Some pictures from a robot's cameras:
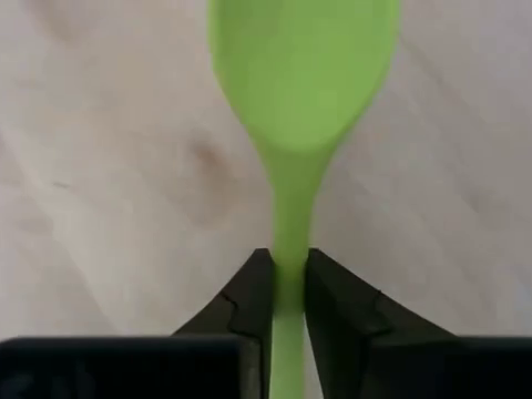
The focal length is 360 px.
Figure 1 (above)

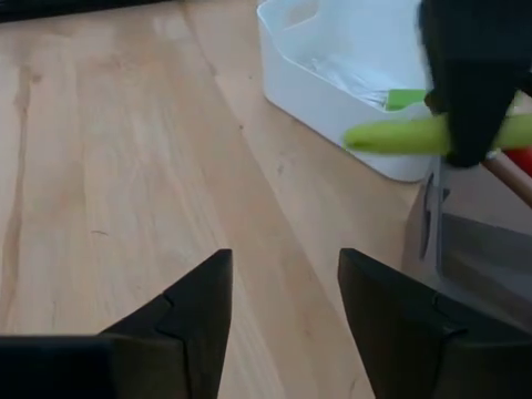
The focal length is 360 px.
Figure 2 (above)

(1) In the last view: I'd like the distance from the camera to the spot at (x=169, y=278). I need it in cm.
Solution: 23 cm
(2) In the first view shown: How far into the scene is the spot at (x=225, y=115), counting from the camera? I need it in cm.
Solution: 13 cm
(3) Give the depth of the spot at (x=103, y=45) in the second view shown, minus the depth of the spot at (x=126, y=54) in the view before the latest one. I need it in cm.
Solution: 28 cm
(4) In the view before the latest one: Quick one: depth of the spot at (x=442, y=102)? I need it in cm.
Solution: 12 cm
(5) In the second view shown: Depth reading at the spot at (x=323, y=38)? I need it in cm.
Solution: 38 cm
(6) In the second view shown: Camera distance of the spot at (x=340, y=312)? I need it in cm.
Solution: 22 cm
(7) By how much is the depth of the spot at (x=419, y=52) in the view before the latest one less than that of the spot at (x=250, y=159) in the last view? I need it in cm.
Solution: 18 cm
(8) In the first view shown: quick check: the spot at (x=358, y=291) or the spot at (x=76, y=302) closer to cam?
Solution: the spot at (x=358, y=291)
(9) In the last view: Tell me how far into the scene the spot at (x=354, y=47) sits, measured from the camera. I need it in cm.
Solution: 39 cm
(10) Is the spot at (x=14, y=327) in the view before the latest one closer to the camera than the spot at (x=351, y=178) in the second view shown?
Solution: yep
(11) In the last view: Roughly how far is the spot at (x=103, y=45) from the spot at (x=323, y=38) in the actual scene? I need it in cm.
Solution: 26 cm
